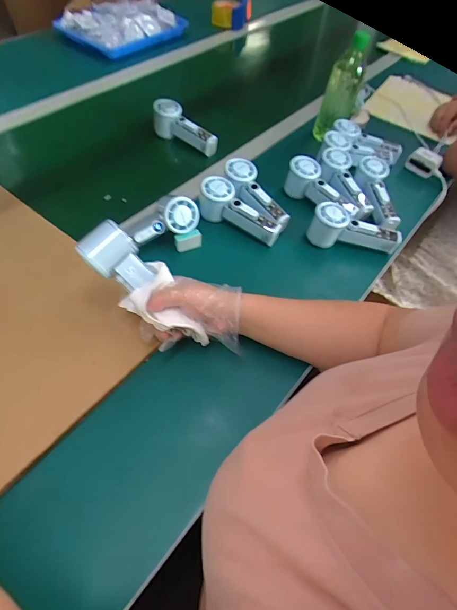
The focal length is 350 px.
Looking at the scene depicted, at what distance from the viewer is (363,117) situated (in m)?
0.86

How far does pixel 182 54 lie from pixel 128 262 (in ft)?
2.92

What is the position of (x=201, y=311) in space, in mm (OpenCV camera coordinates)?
(-33, 8, 424)

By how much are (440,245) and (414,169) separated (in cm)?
21.9

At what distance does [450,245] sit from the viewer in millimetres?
867

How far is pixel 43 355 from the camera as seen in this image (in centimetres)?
50.8

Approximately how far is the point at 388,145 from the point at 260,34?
0.94 meters

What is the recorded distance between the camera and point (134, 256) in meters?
0.44

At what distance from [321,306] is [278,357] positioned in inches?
3.56

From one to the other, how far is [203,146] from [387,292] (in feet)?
1.99

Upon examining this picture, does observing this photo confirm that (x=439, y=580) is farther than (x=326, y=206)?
No

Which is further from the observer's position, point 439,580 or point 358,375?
point 358,375

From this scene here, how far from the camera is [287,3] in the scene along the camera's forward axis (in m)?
1.48

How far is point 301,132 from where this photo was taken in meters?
0.82

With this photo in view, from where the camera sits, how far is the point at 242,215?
584 millimetres

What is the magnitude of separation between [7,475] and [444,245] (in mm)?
997

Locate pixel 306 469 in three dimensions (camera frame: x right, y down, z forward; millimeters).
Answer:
(54, 113, 242)

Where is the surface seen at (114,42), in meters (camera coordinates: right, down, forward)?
(-0.303, -0.699, 0.937)

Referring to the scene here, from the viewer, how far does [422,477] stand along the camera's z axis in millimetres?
193

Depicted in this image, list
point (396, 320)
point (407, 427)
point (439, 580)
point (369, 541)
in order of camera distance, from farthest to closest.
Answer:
point (396, 320)
point (407, 427)
point (369, 541)
point (439, 580)

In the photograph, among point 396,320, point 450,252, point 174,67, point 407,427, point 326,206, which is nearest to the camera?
point 407,427

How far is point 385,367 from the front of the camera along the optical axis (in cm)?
30.1

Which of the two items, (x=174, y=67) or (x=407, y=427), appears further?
(x=174, y=67)
